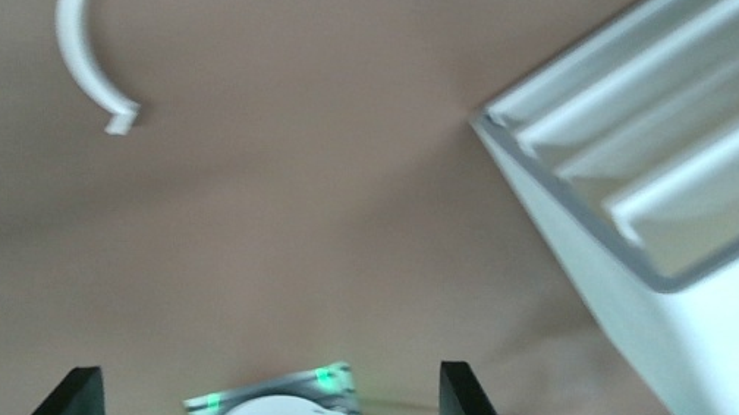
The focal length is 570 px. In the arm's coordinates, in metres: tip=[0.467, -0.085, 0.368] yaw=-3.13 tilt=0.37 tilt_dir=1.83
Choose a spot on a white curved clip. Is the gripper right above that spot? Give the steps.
White curved clip: at (93, 81)
Going straight down, the gripper lands at: (256, 51)
Gap right in the image ≈ -0.137 m
Gap up in the image ≈ -0.013 m
Image right, in the arm's axes = (cos(yaw), sin(yaw)) = (cos(-3.13), sin(-3.13)) = (-1.000, -0.012)
Image up, in the arm's axes = (-sin(yaw), cos(yaw)) = (0.012, -1.000)
Move = gap right * image right + gap up * image up = -0.137 * (-1.000, -0.012) + (-0.013) * (0.012, -1.000) = (0.137, 0.015) m
New position = tip + move = (0.467, -0.085) + (0.137, 0.015) = (0.604, -0.070) m
Distance to move = sqrt(0.137^2 + 0.015^2) = 0.138 m
Lined up (within 0.02 m)? 0.138 >= 0.02, so no
